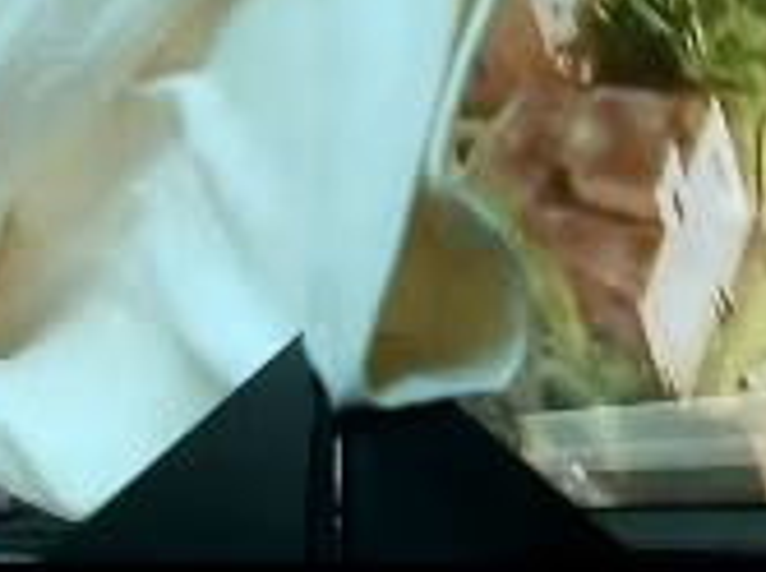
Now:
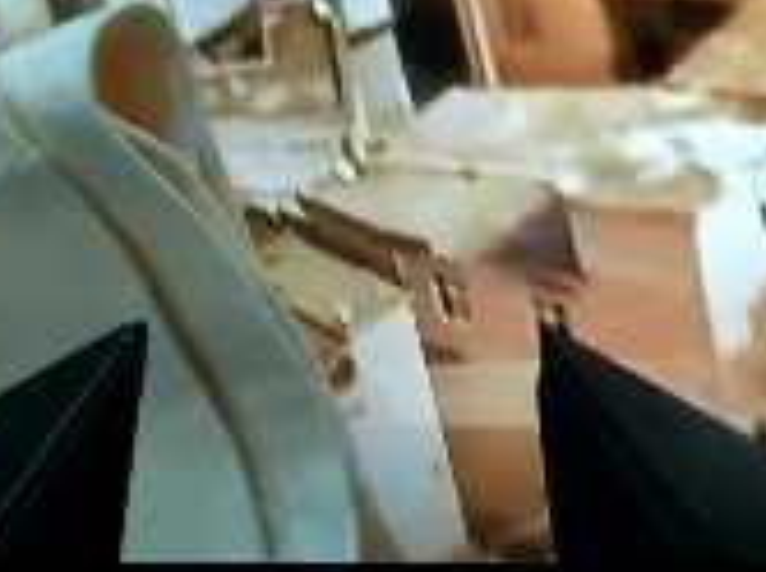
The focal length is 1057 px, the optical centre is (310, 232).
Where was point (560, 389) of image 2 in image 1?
on the gripper
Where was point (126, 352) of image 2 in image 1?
on the gripper
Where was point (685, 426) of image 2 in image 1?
on the gripper
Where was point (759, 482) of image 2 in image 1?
on the gripper
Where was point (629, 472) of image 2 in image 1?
on the gripper
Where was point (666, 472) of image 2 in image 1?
on the gripper
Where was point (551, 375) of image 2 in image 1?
on the gripper
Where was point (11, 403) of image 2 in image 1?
on the gripper
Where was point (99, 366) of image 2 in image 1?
on the gripper
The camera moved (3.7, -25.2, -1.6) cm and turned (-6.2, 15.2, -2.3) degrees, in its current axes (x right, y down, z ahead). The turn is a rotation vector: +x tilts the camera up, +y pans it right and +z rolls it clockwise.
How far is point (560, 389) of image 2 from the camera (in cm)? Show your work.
In image 1: it moves with the camera, so can't triangulate
Depth by eye: about 15.1 cm
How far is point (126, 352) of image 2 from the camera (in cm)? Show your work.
In image 1: it moves with the camera, so can't triangulate
Depth by eye: about 15.5 cm
